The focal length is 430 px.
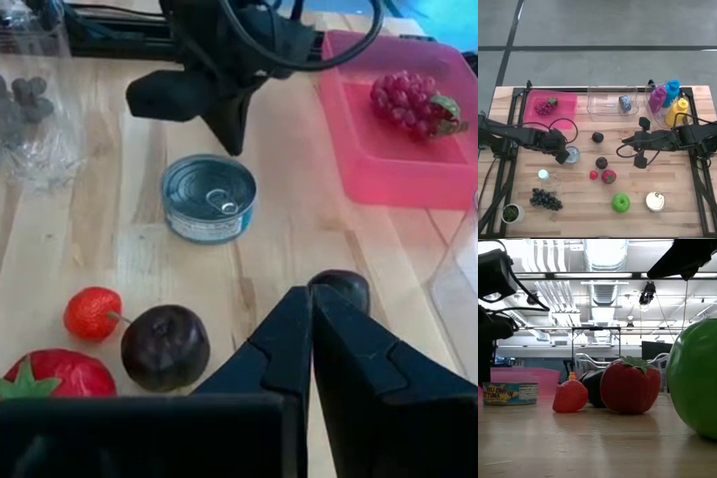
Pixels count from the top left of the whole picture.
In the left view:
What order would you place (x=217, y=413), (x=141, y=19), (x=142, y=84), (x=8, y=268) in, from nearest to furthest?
(x=217, y=413) → (x=142, y=84) → (x=8, y=268) → (x=141, y=19)

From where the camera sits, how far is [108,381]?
271 millimetres

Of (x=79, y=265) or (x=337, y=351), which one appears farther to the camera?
(x=79, y=265)

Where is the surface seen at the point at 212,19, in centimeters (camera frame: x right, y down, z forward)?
(-1.9, -16.9, 33.4)

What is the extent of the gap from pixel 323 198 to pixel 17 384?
0.309 meters

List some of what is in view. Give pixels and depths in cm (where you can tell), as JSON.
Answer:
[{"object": "small red tomato", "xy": [93, 312], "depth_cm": 30.9}, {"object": "silver pull-tab lid", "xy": [209, 200], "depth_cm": 38.2}, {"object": "red strawberry", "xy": [52, 376], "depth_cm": 24.6}, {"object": "clear glass", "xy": [29, 126]}, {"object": "dark plum", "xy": [165, 347], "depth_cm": 27.5}, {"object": "pink plastic tray", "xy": [388, 158]}]

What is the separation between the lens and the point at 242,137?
42.4 cm

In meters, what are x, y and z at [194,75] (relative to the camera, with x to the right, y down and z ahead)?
(-0.034, -0.129, 0.342)

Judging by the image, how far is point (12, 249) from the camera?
0.370 metres

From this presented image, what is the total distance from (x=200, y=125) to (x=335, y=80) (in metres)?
0.160

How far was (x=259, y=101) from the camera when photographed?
54.0cm

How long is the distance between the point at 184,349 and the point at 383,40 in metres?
0.489

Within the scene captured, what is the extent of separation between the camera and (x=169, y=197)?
0.377 m

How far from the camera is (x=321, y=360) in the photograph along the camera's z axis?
0.292 ft

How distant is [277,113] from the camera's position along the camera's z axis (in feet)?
1.729

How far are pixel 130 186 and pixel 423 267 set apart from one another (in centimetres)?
29.0

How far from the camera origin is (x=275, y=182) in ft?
1.472

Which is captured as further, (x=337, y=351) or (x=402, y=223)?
(x=402, y=223)
